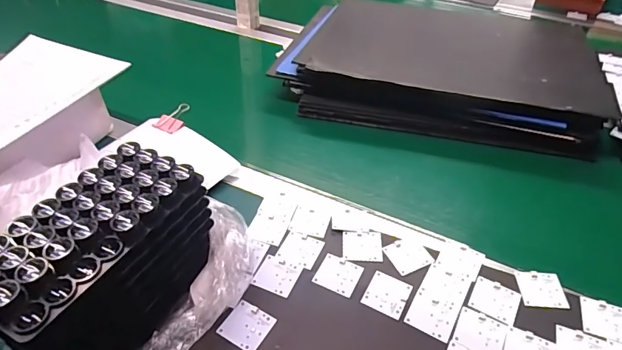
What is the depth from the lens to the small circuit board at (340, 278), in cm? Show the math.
Edge pixels: (319, 266), (357, 284)
True size across the line of sight: about 4.9 cm
Size in the image = sqrt((357 - 319)^2 + (284 - 266)^2) = 42 px
Focal length: about 430 px
Depth = focal length * true size / size in the image = 430 * 4.9 / 42 = 50.2 cm
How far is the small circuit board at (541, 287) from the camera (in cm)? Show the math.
Edge pixels: (514, 272), (569, 308)
True size across the line of sight: about 7.5 cm
Size in the image = sqrt((569 - 514)^2 + (308 - 272)^2) = 66 px
Depth = focal length * true size / size in the image = 430 * 7.5 / 66 = 48.9 cm
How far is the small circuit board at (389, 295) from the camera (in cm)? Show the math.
Edge pixels: (367, 287), (405, 304)
True size across the line of sight: about 4.8 cm
Size in the image = sqrt((405 - 367)^2 + (304 - 287)^2) = 42 px
Depth = focal length * true size / size in the image = 430 * 4.8 / 42 = 49.1 cm
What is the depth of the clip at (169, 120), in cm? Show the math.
Edge pixels: (153, 127), (189, 105)
True size across the line of sight: about 6.7 cm
Size in the image = sqrt((189 - 153)^2 + (127 - 105)^2) = 42 px
Depth = focal length * true size / size in the image = 430 * 6.7 / 42 = 68.6 cm
